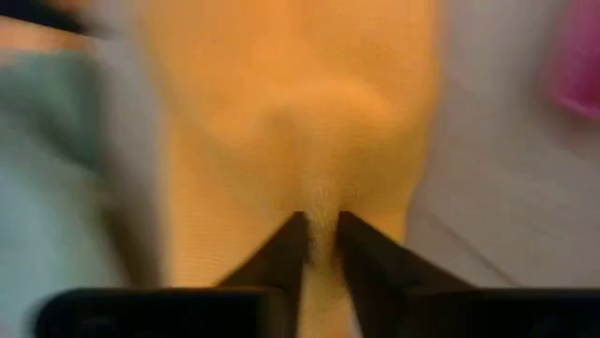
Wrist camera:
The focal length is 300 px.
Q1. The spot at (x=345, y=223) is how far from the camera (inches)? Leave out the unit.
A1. 3.7

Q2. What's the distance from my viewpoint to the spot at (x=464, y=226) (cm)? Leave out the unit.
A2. 12.0

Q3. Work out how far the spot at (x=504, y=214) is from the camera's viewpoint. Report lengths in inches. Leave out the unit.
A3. 4.5

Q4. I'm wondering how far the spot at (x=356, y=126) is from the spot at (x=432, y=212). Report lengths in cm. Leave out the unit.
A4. 4.8

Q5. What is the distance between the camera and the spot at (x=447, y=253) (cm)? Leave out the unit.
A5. 12.2

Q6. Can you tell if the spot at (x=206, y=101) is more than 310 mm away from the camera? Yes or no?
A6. No

